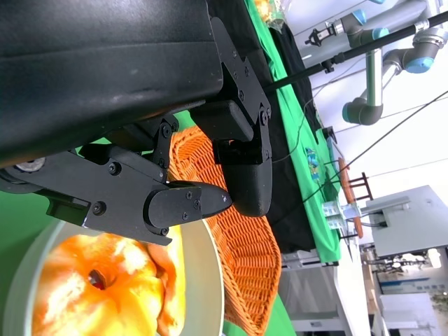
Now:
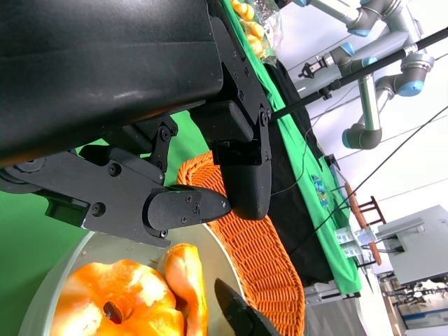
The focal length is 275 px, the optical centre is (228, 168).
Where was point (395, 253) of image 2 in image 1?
[378, 228]
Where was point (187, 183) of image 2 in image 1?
[174, 157]
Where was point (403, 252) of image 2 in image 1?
[386, 227]
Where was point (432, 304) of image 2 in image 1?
[409, 274]
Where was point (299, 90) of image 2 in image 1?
[304, 58]
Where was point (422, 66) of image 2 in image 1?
[435, 41]
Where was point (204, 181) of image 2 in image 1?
[192, 153]
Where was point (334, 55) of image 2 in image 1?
[345, 23]
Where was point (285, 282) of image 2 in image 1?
[264, 250]
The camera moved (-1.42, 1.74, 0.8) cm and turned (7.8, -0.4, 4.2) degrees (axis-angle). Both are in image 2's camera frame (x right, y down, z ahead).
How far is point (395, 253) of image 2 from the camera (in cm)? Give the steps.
Match in image 1: (378, 228)
Lens distortion: small
Corrected for the turn = (378, 228) rotated by (-7.8, 0.4, -4.2) degrees = (392, 257)
Disparity in y = 257 − 253 = 4 px, too small to triangulate
Depth by eye ≈ 132.9 cm
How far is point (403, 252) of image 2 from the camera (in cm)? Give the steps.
Match in image 1: (386, 227)
Lens distortion: small
Corrected for the turn = (386, 227) rotated by (-7.8, 0.4, -4.2) degrees = (400, 255)
Disparity in x = 400 − 403 = -3 px, too small to triangulate
Depth by eye ≈ 130.2 cm
